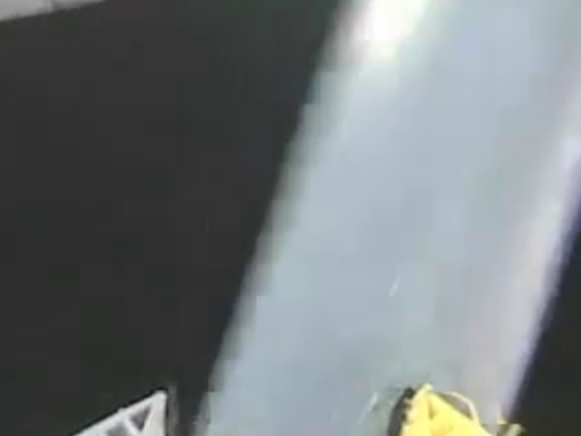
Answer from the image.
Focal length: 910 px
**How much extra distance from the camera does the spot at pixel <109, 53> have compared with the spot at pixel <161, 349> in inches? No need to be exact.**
Roughly 4 inches.

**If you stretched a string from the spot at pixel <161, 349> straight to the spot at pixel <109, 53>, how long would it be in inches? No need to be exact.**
Roughly 7 inches.

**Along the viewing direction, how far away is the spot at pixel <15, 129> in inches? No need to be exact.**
Roughly 16 inches.

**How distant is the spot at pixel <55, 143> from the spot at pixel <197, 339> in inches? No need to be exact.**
Roughly 5 inches.

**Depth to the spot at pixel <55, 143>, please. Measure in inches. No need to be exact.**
Roughly 15 inches.

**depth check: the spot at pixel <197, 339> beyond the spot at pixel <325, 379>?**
Yes.

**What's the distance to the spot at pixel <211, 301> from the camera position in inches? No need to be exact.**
Roughly 14 inches.

